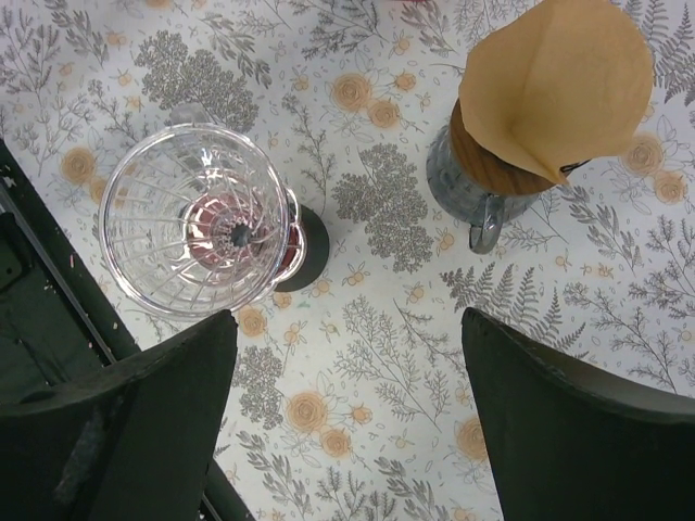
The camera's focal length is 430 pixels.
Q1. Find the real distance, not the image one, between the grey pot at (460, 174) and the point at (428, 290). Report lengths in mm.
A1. 124

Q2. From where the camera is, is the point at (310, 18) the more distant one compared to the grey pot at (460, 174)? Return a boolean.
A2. True

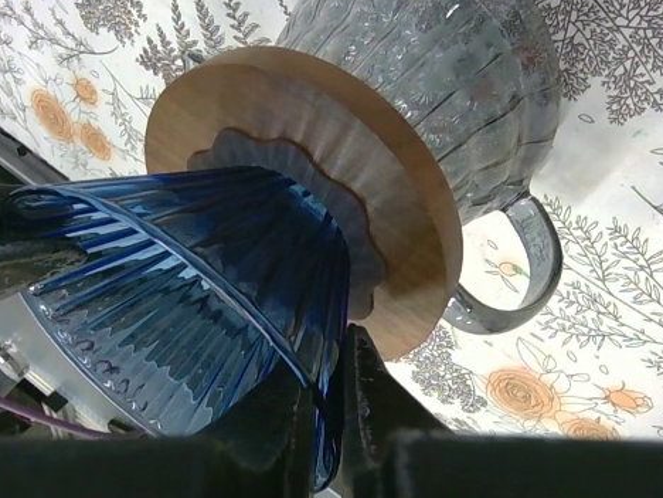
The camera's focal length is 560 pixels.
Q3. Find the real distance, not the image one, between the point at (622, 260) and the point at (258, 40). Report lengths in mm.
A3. 186

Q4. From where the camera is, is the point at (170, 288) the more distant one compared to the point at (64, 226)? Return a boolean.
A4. True

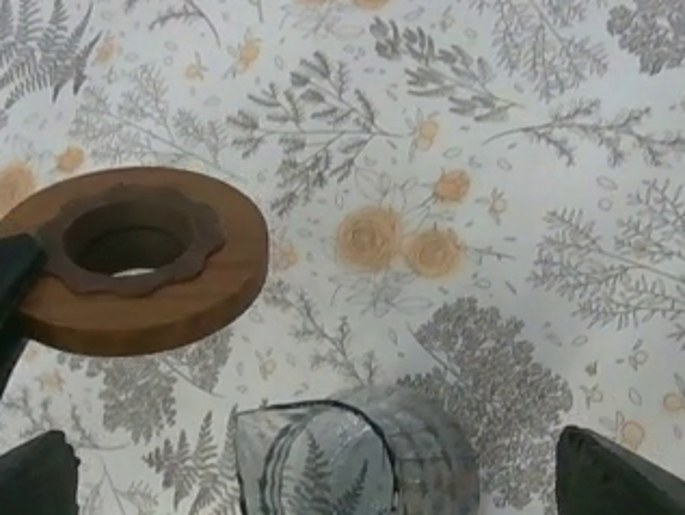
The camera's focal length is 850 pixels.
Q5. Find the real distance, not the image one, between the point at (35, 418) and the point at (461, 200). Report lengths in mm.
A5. 308

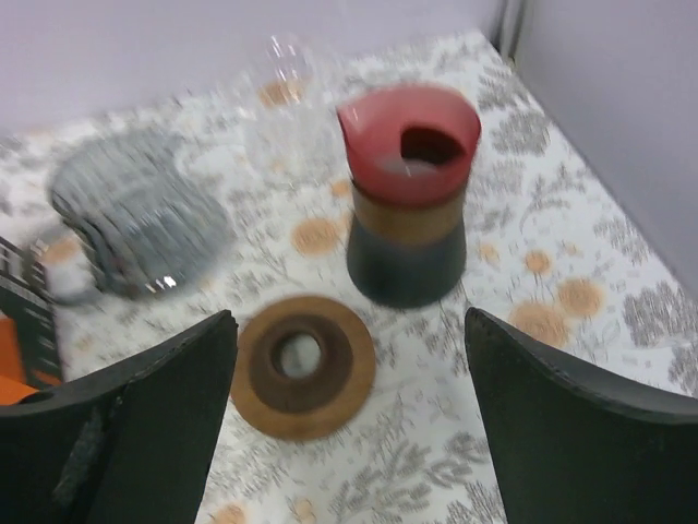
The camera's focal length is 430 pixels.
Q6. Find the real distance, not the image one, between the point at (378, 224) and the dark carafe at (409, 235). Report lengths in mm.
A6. 19

